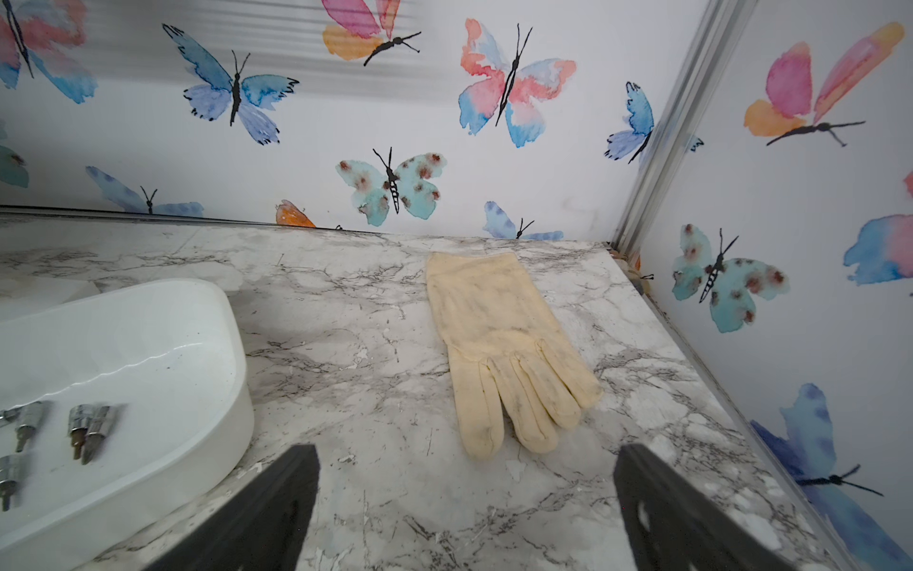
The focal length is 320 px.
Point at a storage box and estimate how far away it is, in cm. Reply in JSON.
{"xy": [147, 347], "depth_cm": 27.3}
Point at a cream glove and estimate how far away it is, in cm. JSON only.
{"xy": [504, 347], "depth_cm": 31.7}
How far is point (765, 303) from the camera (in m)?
0.330
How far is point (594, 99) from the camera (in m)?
0.419
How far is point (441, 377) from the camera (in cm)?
29.6
